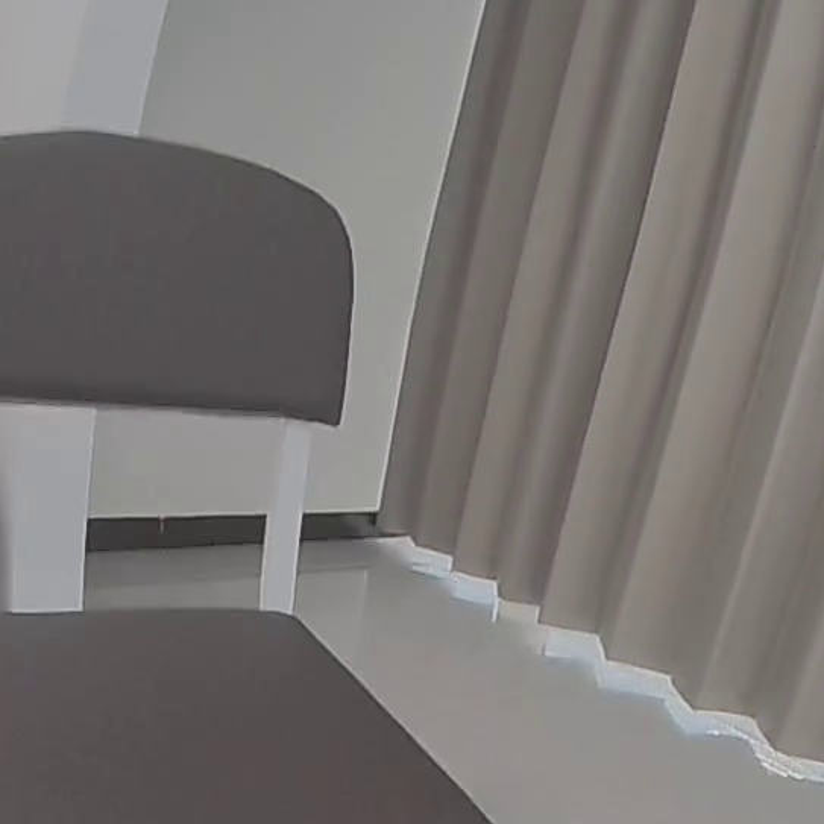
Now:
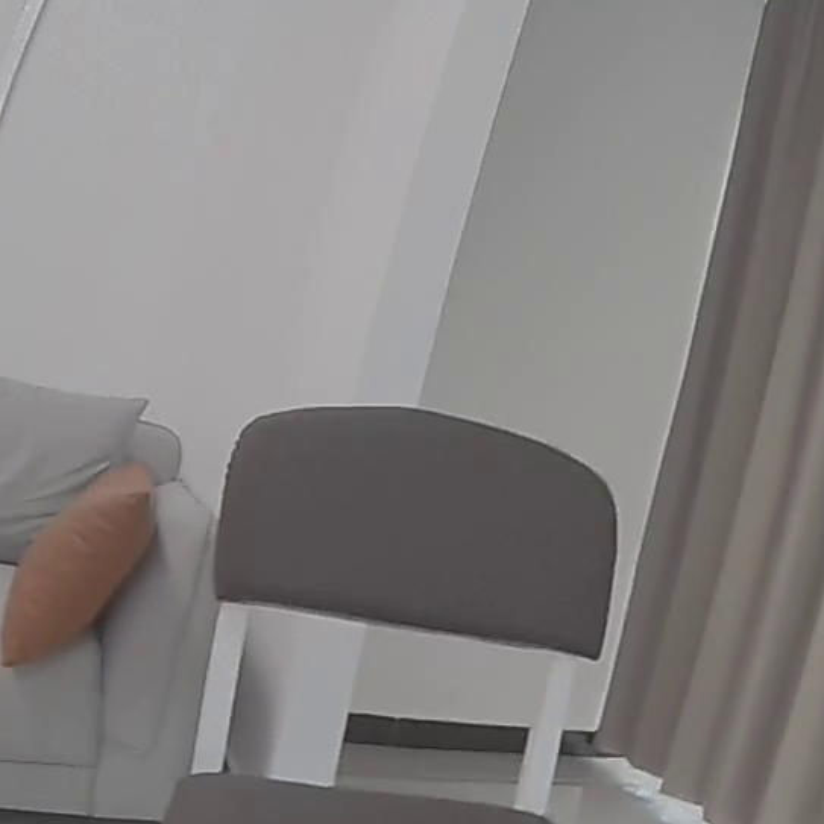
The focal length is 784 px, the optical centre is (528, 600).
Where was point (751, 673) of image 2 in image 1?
[533, 440]
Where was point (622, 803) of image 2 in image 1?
[412, 584]
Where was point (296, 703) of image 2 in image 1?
[23, 514]
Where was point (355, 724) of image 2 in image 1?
[97, 531]
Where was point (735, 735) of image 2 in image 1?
[525, 501]
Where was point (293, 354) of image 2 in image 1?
out of view
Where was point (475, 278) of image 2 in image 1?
[216, 17]
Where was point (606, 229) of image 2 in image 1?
out of view
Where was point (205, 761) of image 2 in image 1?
out of view
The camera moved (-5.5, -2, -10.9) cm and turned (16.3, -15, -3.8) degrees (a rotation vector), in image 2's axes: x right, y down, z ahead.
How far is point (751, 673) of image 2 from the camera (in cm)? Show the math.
Same point in image 1: (533, 440)
Lens distortion: small
Corrected for the turn = (533, 440) rotated by (-16.3, 15, 3.8) degrees = (746, 672)
Disparity in x = 746 − 751 = -5 px, too small to triangulate
Depth ≈ 207.8 cm
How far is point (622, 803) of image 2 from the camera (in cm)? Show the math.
Same point in image 1: (412, 584)
Lens distortion: small
Corrected for the turn = (412, 584) rotated by (-16.3, 15, 3.8) degrees = (613, 812)
Disparity in x = 613 − 622 = -9 px, too small to triangulate
Depth ≈ 225.2 cm
